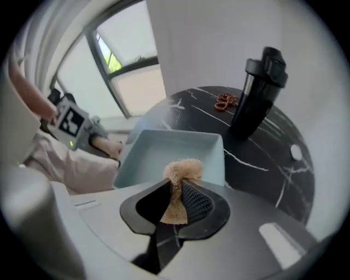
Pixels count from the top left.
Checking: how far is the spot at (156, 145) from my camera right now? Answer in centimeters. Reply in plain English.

The spot at (156, 145) sits 22 centimeters from the camera.

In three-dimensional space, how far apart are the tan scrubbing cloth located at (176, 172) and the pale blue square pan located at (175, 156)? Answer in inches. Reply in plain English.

The tan scrubbing cloth located at (176, 172) and the pale blue square pan located at (175, 156) sit about 4 inches from each other.

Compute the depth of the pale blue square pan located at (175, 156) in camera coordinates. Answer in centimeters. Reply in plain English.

Seen from the camera, the pale blue square pan located at (175, 156) lies at a depth of 19 centimeters.

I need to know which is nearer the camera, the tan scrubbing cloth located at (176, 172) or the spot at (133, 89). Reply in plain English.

In this photo, of the tan scrubbing cloth located at (176, 172) and the spot at (133, 89), the one closer to the camera is the tan scrubbing cloth located at (176, 172).

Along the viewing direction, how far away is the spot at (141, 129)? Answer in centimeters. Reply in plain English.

The range from the camera to the spot at (141, 129) is 27 centimeters.

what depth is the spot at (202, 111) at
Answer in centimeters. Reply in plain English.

The camera sees the spot at (202, 111) at a depth of 29 centimeters.

